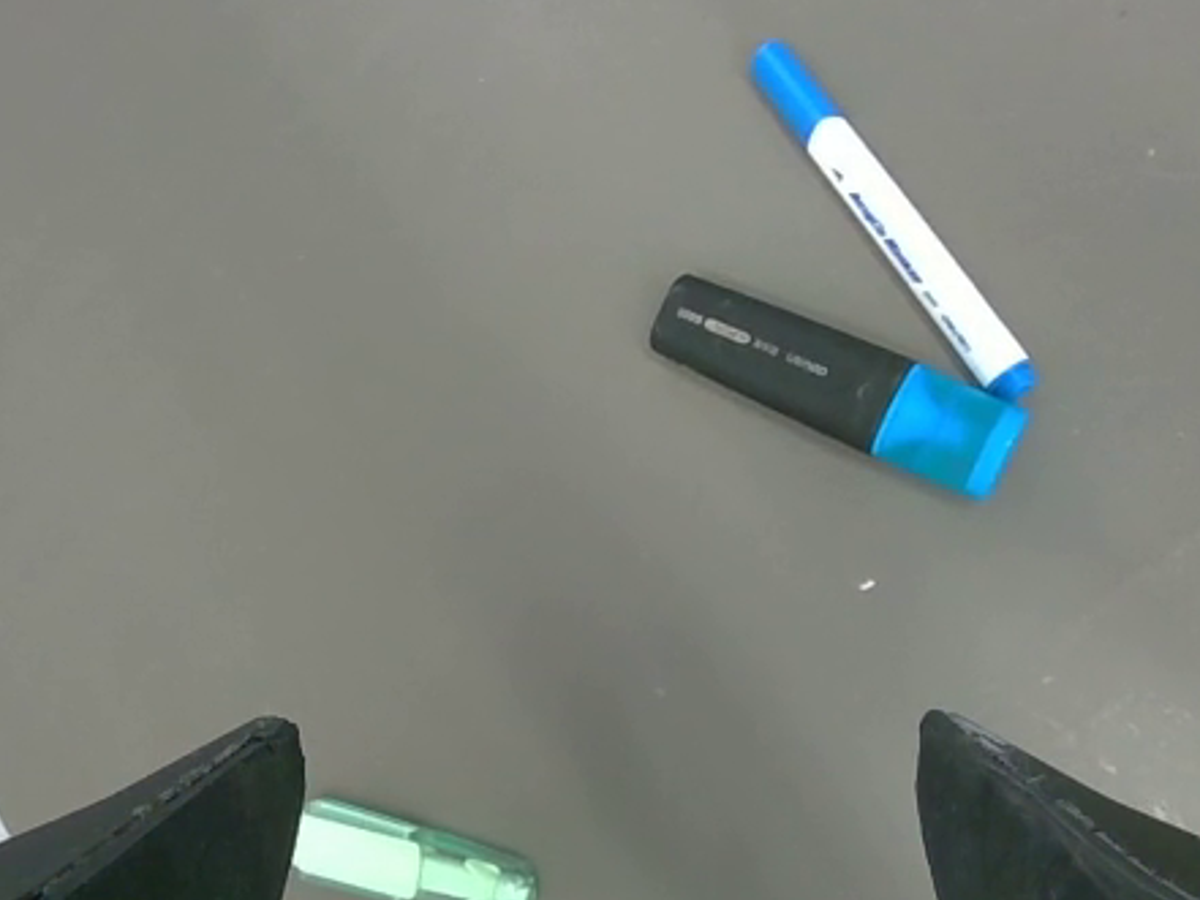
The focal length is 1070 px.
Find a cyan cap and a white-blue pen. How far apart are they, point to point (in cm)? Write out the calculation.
Cyan cap: at (948, 433), depth ≈ 27.4 cm
White-blue pen: at (785, 80), depth ≈ 29.7 cm
Offset in the image plane ≈ 11.0 cm
Depth offset = 29.7 - 27.4 = 2.3 cm
Total distance = sqrt(offset in the image plane^2 + depth offset^2) = sqrt(11.0^2 + 2.3^2) = 11.2 cm
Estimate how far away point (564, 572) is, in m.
0.33
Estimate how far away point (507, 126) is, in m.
0.34
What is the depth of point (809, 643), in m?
0.30
